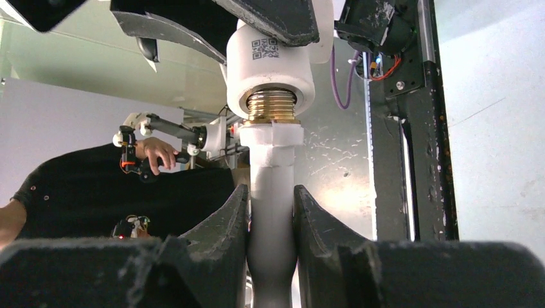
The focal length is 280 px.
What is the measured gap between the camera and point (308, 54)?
118mm

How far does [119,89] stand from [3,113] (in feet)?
2.041

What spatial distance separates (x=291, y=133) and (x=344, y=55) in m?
0.540

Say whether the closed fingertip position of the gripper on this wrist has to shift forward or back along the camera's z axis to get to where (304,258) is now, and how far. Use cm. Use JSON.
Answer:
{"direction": "back", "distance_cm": 5.7}

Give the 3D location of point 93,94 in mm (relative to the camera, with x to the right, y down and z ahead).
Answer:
(-1223, -403, 1849)

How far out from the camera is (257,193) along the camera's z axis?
4.78 inches

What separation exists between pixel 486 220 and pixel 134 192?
983 mm

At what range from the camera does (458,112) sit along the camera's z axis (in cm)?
40.3

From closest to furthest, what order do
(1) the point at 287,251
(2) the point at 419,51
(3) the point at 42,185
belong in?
1. (1) the point at 287,251
2. (2) the point at 419,51
3. (3) the point at 42,185

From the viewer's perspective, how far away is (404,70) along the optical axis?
18.61 inches

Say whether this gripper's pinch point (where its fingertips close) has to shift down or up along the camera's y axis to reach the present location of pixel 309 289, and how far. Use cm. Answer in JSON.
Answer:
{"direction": "down", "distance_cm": 2.0}

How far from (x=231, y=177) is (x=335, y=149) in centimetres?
61.1

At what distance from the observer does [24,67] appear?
1.625 meters

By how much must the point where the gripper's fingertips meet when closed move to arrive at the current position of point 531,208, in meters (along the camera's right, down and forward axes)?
(0.307, 0.047, 0.176)

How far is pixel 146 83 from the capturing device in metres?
1.921

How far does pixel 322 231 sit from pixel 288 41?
0.224 ft

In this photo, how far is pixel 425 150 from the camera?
438 mm

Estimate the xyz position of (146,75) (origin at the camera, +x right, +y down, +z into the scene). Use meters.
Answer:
(-0.855, -0.529, 1.839)

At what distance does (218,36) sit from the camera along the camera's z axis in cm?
15.1

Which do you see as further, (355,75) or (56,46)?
(56,46)

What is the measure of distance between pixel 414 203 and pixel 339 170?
0.172 metres

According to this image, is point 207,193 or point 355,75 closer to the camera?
point 355,75

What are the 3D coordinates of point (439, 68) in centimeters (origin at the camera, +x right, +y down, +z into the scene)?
(26.6, -13.8, 44.1)

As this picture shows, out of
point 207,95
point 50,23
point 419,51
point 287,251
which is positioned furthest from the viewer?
point 207,95

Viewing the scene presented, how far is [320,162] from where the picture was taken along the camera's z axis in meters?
0.639

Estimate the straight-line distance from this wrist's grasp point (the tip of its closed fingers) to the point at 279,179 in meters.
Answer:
0.028

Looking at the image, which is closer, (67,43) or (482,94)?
(482,94)
